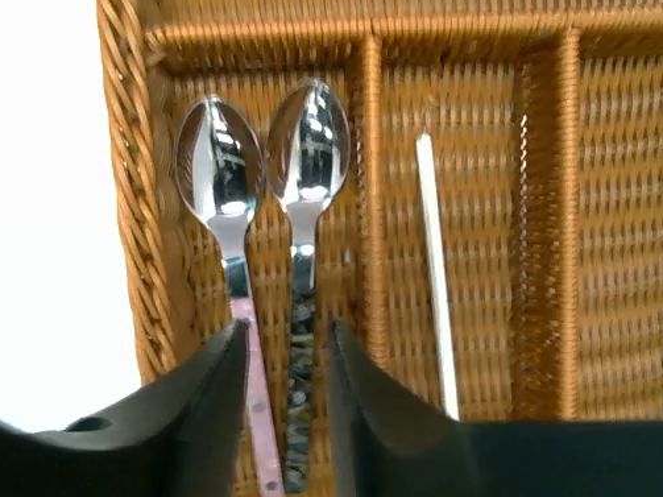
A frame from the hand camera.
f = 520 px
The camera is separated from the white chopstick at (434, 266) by 10.6in.
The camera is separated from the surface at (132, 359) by 10.7in.
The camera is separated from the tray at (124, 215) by 7.9in.
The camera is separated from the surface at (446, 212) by 10.8in.
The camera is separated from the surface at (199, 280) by 10.3in.
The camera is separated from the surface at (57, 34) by 9.8in.
